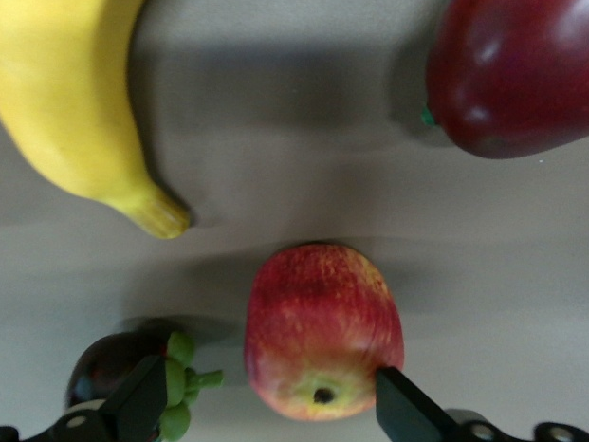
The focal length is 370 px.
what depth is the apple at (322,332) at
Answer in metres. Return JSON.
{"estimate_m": 0.141}

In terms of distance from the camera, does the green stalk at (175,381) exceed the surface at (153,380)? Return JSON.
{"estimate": true}

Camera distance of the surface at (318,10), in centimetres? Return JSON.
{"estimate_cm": 12.9}

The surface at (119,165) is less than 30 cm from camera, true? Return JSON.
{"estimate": true}

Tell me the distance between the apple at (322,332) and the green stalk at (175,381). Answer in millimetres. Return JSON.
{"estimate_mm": 93}

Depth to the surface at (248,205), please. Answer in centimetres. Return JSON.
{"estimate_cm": 17.3}

